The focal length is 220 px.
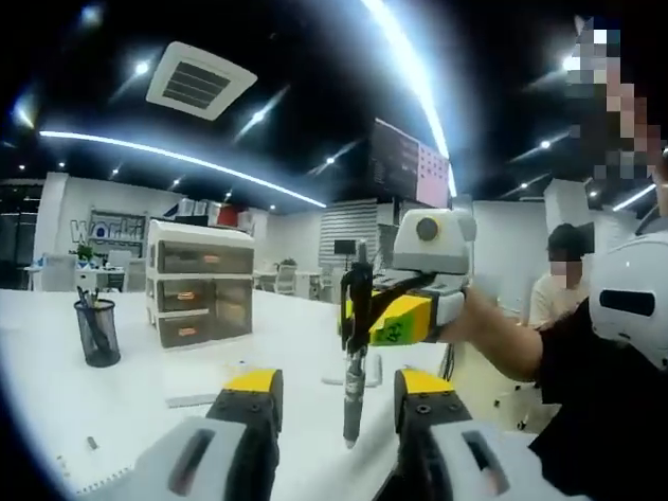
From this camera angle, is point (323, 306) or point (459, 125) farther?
point (459, 125)

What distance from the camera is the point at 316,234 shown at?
5.845m

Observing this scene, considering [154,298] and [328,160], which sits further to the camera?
[328,160]

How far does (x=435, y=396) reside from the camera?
2.76 inches

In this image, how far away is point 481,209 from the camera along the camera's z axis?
13.604 feet

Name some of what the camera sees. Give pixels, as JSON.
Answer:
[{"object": "black mesh pen cup", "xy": [95, 333]}, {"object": "white desk", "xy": [133, 419]}, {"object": "small scrap", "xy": [91, 443]}]

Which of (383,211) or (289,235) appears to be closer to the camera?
(383,211)

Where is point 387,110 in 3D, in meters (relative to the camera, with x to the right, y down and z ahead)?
(0.653, -1.747, 2.328)

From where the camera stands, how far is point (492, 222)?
12.978 feet

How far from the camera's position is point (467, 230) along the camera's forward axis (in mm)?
193

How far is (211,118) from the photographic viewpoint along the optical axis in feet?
6.201

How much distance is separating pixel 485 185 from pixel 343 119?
3241 millimetres

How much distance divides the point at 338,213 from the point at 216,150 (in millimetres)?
3412

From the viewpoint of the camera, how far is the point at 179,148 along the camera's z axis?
2.845 meters

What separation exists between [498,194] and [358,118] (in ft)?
11.831

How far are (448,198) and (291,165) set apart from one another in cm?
340.7

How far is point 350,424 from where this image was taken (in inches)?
4.14

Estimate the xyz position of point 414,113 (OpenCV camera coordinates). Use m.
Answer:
(0.991, -1.735, 2.300)
